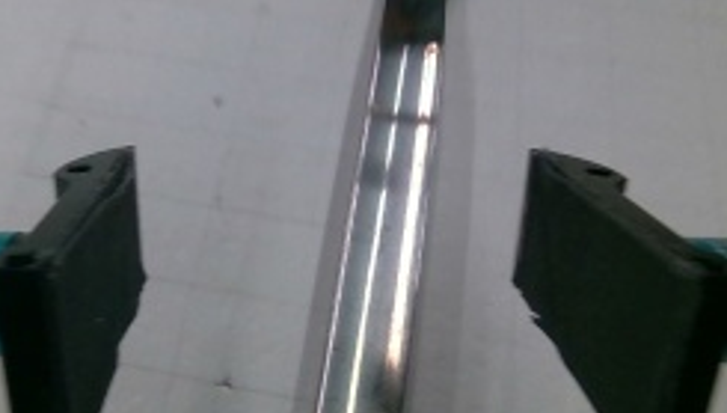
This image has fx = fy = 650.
ok so the spatula handle located at [378, 298] and the point at [612, 221], which one is further away from the camera in this shot
A: the point at [612, 221]
B: the spatula handle located at [378, 298]
Answer: B: the spatula handle located at [378, 298]
Give the depth of the point at [235, 396] relative to the camera.
A: 13.8 centimetres
B: 3.9 centimetres
C: 7.3 centimetres
D: 2.1 centimetres
Answer: A: 13.8 centimetres
What's the distance to the point at [209, 387] from the camera position?
A: 13.8 centimetres
B: 8.5 centimetres
Answer: A: 13.8 centimetres
i need the depth for the point at [452, 316]
A: 10.2 centimetres
B: 22.2 centimetres
C: 15.1 centimetres
Answer: C: 15.1 centimetres
How far away from the viewer does the point at [179, 358] sit?
A: 38.3 centimetres
B: 23.1 centimetres
C: 13.9 centimetres
Answer: C: 13.9 centimetres
camera to the point at [286, 248] distance pls
A: 9.0 centimetres
B: 15.1 centimetres
C: 42.7 centimetres
D: 25.4 centimetres
Answer: B: 15.1 centimetres
How far back from the lens is the point at [63, 40]?
A: 16.5 centimetres
B: 9.2 centimetres
Answer: A: 16.5 centimetres
